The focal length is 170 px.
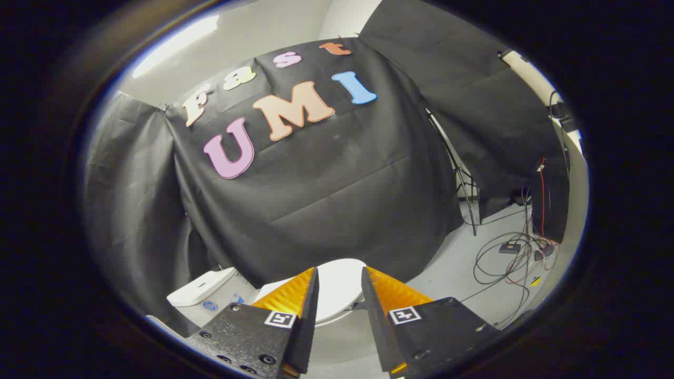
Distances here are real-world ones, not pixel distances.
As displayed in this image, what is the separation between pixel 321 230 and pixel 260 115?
72.4 cm

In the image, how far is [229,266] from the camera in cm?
60.0

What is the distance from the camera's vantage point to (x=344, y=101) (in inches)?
29.69

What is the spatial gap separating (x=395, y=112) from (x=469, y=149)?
1.547ft

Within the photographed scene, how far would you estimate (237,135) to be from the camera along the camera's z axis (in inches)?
27.49

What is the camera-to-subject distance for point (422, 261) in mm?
720

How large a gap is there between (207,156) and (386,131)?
943 mm

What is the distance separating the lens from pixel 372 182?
715 millimetres

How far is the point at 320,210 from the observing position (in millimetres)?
698

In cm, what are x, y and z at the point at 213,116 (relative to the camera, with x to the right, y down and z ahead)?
(-77.1, -52.9, 68.4)

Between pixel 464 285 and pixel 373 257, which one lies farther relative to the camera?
pixel 373 257

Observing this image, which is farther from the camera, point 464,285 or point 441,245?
point 441,245

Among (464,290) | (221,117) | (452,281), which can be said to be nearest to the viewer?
(464,290)

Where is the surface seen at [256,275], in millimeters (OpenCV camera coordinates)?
(-410, 455, 647)

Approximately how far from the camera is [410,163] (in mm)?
733

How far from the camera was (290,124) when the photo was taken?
723mm

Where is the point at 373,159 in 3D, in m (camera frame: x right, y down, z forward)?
(0.137, -0.166, 0.724)

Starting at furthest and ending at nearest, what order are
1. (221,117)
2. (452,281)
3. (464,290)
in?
(221,117) > (452,281) > (464,290)

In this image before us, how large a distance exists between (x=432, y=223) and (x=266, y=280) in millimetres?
880

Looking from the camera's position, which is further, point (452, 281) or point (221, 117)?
point (221, 117)

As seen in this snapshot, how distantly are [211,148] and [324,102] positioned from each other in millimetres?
670

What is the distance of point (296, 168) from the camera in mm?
710

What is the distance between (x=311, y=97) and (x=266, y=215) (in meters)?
0.71
